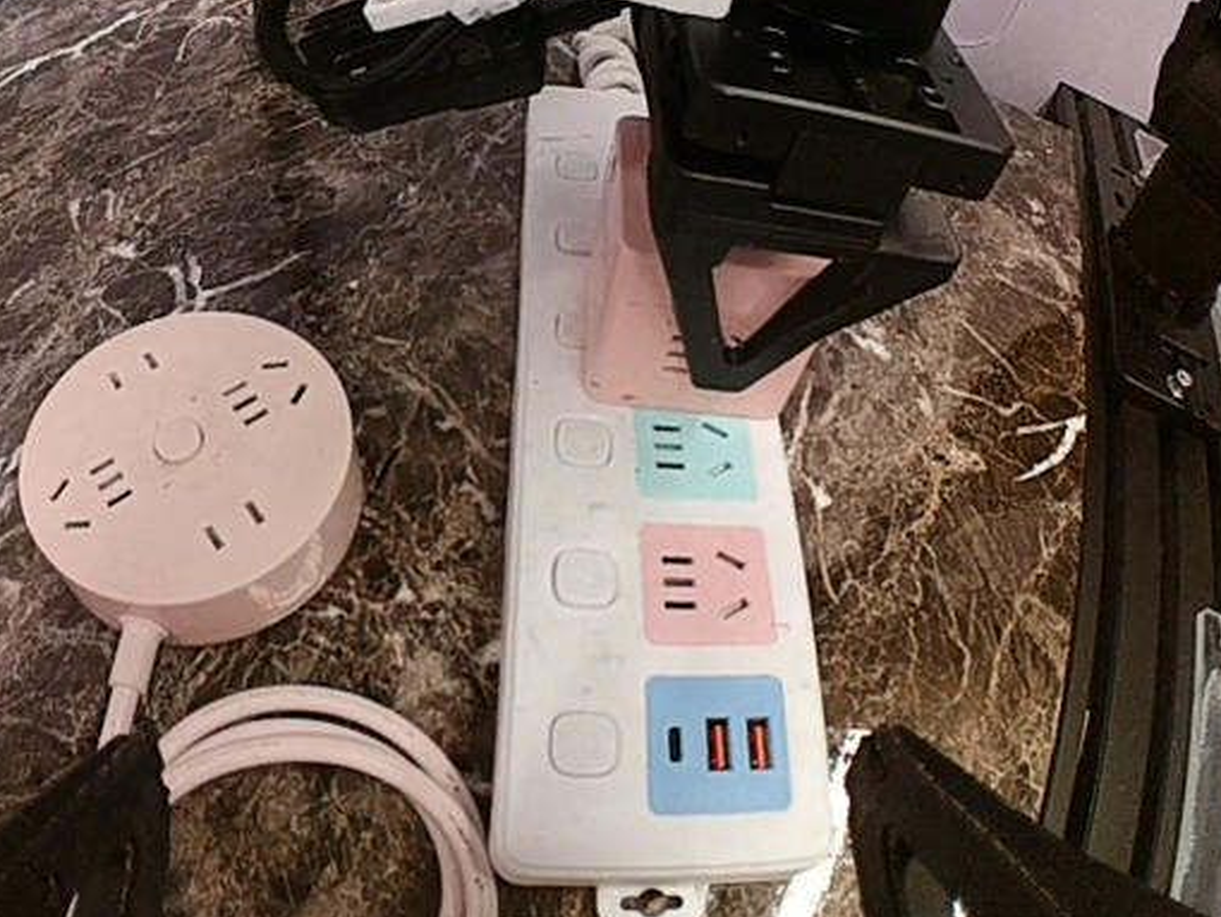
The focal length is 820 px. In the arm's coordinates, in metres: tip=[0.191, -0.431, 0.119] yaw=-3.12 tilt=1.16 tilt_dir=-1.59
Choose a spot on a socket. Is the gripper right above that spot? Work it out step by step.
Socket: pixel (702, 573)
Where the gripper would land: (489, 867)
Gap right in the image ≈ 0.054 m
Gap up in the image ≈ 0.070 m
Image right, in the arm's axes = (cos(yaw), sin(yaw)) = (cos(-3.12), sin(-3.12)) = (-1.000, -0.022)
Image up, in the arm's axes = (-sin(yaw), cos(yaw)) = (0.022, -1.000)
Move = gap right × image right + gap up × image up = 0.054 × (-1.000, -0.022) + 0.070 × (0.022, -1.000) = (-0.052, -0.071) m
Target = tip + move = (0.191, -0.431) + (-0.052, -0.071) = (0.139, -0.502) m
Distance to move = √((-0.052)² + (-0.071)²) = 0.088 m
Lined up (within 0.02 m)? 0.088 ≥ 0.02, so no
